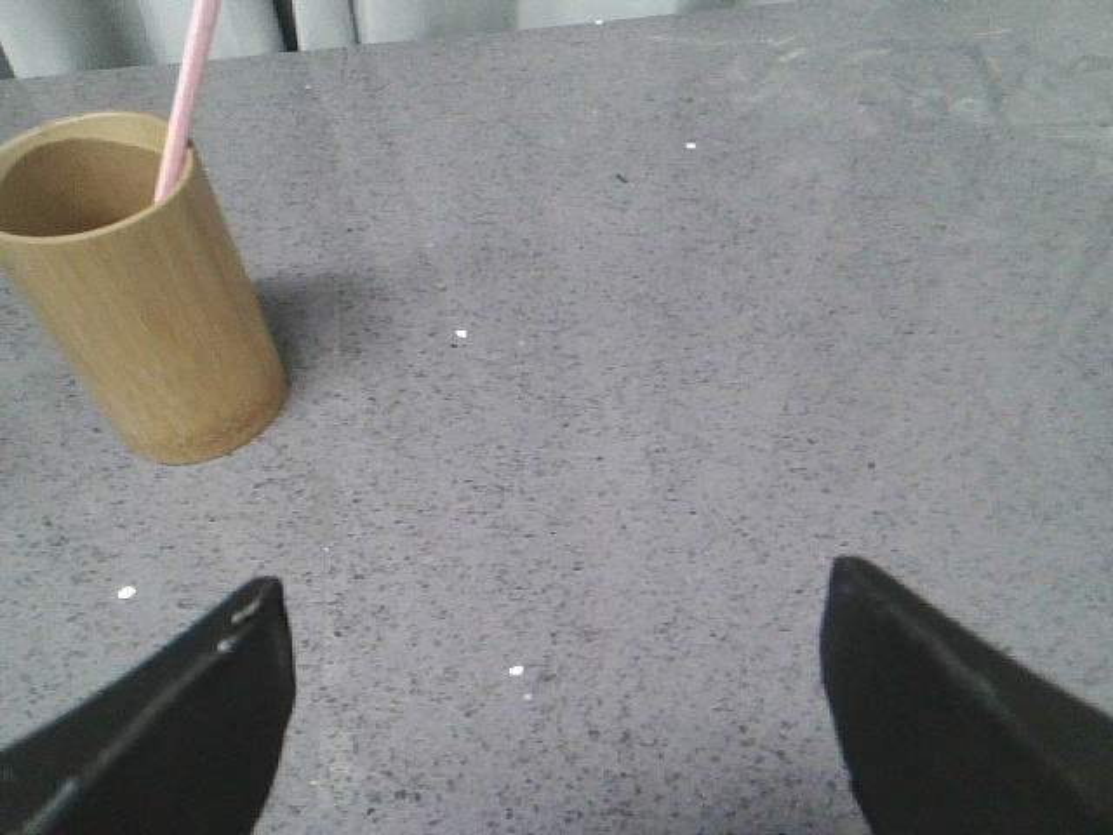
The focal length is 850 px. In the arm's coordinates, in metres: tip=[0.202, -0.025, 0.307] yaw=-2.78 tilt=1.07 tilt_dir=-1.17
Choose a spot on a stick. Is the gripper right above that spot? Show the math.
Stick: at (185, 91)
Spot straight below the gripper: below the image
Gap right in the image ≈ -0.136 m
Gap up in the image ≈ 0.229 m
Image right, in the arm's axes = (cos(yaw), sin(yaw)) = (cos(-2.78), sin(-2.78)) = (-0.935, -0.354)
Image up, in the arm's axes = (-sin(yaw), cos(yaw)) = (0.354, -0.935)
Move = gap right · image right + gap up · image up = -0.136 · (-0.935, -0.354) + 0.229 · (0.354, -0.935) = (0.208, -0.166) m
Target = tip + move = (0.202, -0.025) + (0.208, -0.166) = (0.410, -0.191) m
Length of the move = √(0.208² + (-0.166)²) = 0.266 m
Lined up (within 0.02 m)? 0.266 ≥ 0.02, so no
